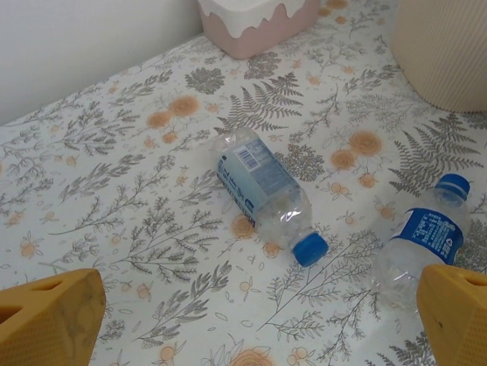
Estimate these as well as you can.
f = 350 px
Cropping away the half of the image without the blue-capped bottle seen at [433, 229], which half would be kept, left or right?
right
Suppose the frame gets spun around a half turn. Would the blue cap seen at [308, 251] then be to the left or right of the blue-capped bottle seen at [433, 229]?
right
